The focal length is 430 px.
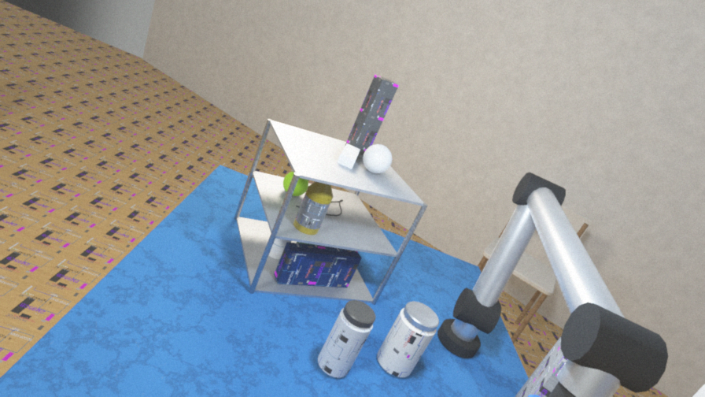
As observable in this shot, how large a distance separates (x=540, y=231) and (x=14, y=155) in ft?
8.84

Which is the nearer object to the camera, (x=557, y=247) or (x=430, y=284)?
(x=557, y=247)

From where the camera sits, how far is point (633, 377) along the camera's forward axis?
1.625ft

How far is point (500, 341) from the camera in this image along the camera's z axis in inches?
44.72

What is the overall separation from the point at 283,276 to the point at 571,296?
22.89 inches

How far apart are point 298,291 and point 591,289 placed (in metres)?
0.59

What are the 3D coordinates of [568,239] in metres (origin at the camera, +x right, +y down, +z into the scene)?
(0.359, 0.069, 0.718)

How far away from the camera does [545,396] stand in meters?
0.76

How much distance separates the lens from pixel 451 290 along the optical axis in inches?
50.33

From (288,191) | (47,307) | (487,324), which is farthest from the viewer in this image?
(47,307)

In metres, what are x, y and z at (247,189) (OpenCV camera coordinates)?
(-0.271, -0.023, 1.113)

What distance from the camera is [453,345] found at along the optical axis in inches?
39.24

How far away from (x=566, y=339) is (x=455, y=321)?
0.49 m

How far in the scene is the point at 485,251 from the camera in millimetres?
2583

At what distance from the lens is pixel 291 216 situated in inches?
37.96

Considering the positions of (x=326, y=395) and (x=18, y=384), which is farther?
(x=326, y=395)

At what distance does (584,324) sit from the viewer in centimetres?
52.8
